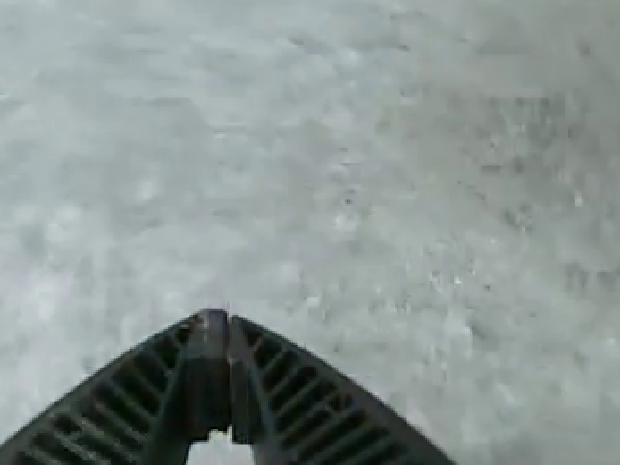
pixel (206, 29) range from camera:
8.3 in
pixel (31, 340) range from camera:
8.8 in
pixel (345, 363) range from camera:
8.6 in
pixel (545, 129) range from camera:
8.3 in
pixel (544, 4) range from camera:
8.1 in
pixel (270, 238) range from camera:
8.5 in
